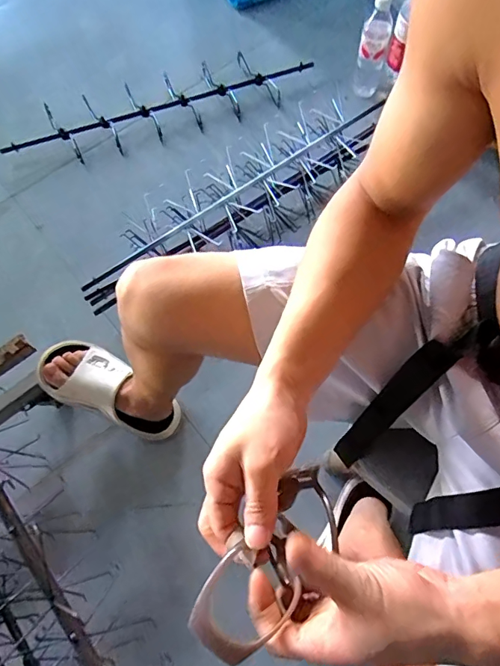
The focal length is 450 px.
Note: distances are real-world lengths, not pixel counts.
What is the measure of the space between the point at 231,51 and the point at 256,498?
1.315 meters

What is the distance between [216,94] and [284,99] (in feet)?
0.513

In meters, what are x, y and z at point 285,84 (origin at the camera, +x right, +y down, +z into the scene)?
(0.085, -0.577, 1.068)

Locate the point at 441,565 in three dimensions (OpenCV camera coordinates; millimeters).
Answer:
(190, 231, 436)

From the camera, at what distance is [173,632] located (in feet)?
2.300

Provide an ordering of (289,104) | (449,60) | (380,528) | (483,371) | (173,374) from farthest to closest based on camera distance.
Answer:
(289,104) > (380,528) > (173,374) > (483,371) > (449,60)

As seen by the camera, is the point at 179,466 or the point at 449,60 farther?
the point at 179,466

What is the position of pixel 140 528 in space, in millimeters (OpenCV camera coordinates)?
(-184, 329, 756)

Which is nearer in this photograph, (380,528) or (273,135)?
(380,528)

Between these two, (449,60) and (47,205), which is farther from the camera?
(47,205)

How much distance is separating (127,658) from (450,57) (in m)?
0.806

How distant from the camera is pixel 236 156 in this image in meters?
0.903

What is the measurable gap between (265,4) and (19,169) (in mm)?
773

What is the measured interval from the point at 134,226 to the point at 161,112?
32.6 centimetres

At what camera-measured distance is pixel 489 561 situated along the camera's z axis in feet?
1.288

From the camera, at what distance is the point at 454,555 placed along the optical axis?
0.422 metres

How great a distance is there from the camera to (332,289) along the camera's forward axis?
1.205ft

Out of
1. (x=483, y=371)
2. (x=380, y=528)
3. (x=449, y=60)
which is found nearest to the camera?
(x=449, y=60)

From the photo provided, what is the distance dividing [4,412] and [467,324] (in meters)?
0.694

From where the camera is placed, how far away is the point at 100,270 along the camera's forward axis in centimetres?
86.7

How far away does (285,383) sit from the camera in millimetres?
335

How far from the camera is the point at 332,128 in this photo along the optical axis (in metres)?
0.961

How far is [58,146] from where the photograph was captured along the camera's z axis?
1.001m
